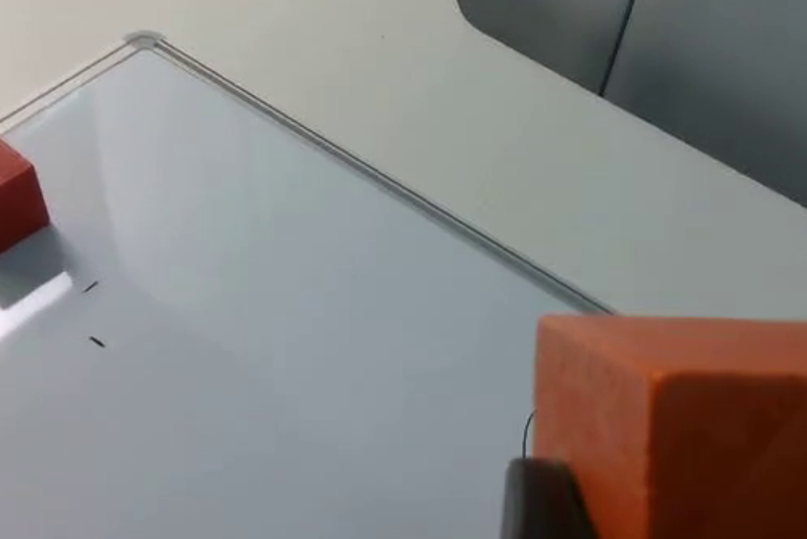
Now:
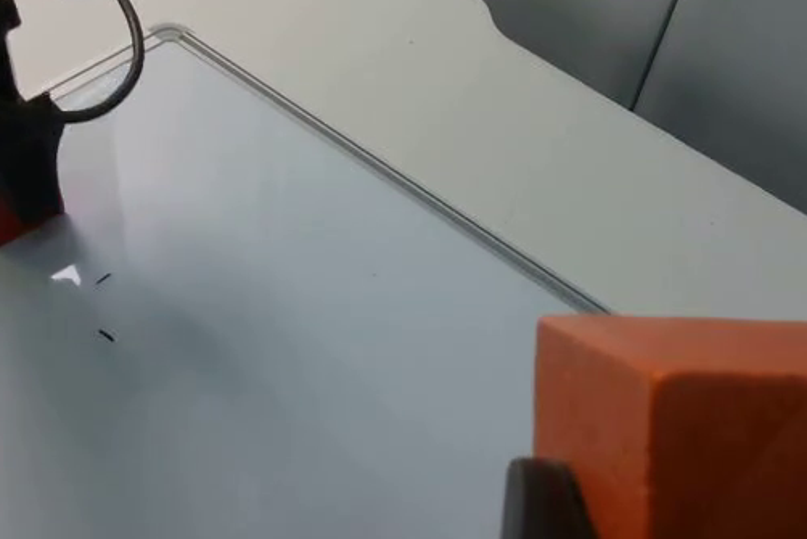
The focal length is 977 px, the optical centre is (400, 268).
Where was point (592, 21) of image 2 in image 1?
[558, 9]
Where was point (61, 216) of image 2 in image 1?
[48, 227]
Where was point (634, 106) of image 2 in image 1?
[603, 91]
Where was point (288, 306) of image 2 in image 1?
[272, 304]
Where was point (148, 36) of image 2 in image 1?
[123, 45]
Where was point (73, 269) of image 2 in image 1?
[64, 277]
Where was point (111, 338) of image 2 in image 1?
[102, 345]
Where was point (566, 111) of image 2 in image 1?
[536, 99]
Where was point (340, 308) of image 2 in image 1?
[322, 303]
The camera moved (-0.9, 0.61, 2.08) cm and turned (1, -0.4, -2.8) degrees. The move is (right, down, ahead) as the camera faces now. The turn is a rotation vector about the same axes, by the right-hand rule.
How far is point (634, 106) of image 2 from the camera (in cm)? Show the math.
In image 1: (603, 91)
Lens distortion: small
With the camera's turn undone = (603, 91) rotated by (-1, 0.4, 2.8) degrees = (618, 119)
Disparity in x = 618 − 634 = -16 px
Pixels from centre = 618 − 400 = 218 px
Depth = (focal length × move right − pixels from centre × move ahead) ÷ disparity = (977 × (-0.9) − 218 × 2.08) ÷ (-16) = (-879.3 − 453.44) ÷ (-16) = -1332.74 ÷ (-16) = 83.3 cm
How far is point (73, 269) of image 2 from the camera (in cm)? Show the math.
In image 1: (64, 277)
Lens distortion: small
With the camera's turn undone = (64, 277) rotated by (-1, 0.4, 2.8) degrees = (71, 278)
Disparity in y = 278 − 269 = 9 px, too small to triangulate
Depth by eye ≈ 58.0 cm
